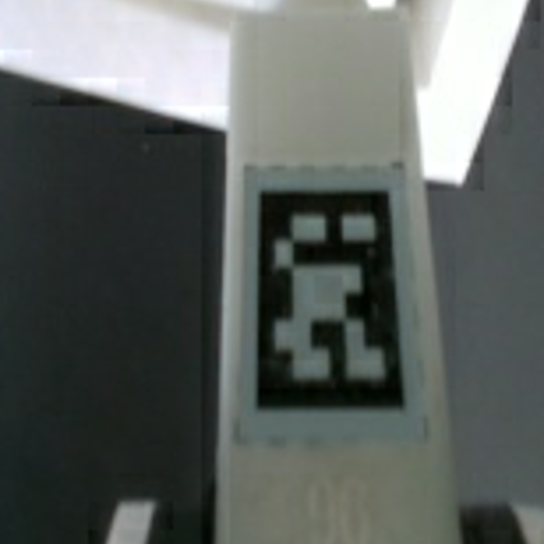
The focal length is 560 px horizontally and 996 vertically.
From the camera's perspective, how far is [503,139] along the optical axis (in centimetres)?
20.7

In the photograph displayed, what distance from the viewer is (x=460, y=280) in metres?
0.24

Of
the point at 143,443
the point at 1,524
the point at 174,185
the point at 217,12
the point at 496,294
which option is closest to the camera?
the point at 217,12

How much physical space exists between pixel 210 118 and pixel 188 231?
6.6 cm

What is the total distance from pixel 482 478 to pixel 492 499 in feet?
0.05

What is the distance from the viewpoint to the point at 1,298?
0.24m

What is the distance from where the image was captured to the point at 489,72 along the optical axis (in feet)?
0.53

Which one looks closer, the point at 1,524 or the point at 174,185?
the point at 174,185

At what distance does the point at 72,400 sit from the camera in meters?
0.27

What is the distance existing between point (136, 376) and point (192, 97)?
0.12m

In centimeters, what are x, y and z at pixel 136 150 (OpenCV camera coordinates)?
(-5.1, -2.6, 21.1)

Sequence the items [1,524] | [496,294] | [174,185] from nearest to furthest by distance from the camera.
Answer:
[174,185] → [496,294] → [1,524]

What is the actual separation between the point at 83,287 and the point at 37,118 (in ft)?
0.17

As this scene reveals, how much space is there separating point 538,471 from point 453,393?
2.65 inches

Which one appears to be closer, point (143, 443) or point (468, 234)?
point (468, 234)

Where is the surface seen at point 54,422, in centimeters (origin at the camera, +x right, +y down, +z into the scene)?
(-10.7, 4.2, 28.2)

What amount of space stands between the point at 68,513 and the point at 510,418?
23.8 cm

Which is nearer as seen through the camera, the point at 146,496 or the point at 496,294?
the point at 496,294

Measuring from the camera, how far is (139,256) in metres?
0.23

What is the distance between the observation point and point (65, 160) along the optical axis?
21.3 centimetres

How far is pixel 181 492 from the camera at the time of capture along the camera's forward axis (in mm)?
306

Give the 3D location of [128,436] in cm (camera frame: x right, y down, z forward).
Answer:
(-7.2, 4.7, 28.6)

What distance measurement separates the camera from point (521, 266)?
9.24 inches
